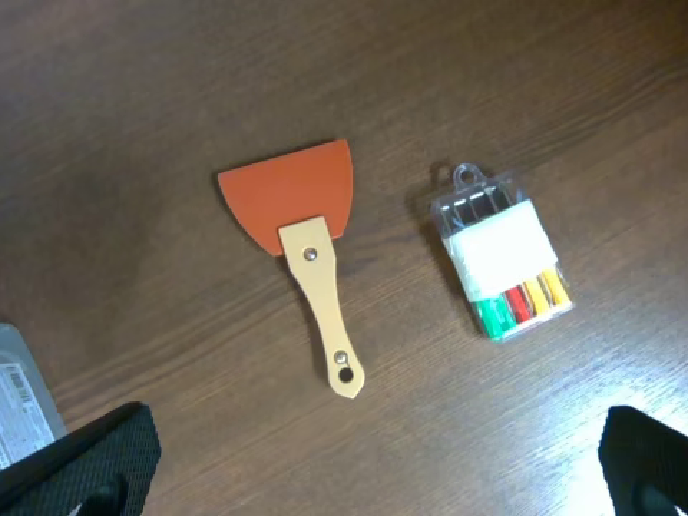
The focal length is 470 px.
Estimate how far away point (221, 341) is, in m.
0.34
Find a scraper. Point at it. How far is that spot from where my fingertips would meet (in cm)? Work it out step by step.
Where the fingertips would meet: pixel (373, 427), depth ≈ 9.5 cm
Scraper: pixel (287, 194), depth ≈ 34.2 cm
Ahead = object depth − fingertip depth = 34.2 − 9.5 = 24.7 cm
Right of the fingertips ≈ -6.4 cm
Down from the fingertips ≈ -8.1 cm
Total distance = √(ahead² + right² + down²) = √(24.7² + (-6.4)² + (-8.1)²) = 26.8 cm
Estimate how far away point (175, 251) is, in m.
0.35
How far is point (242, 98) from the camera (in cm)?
36.8
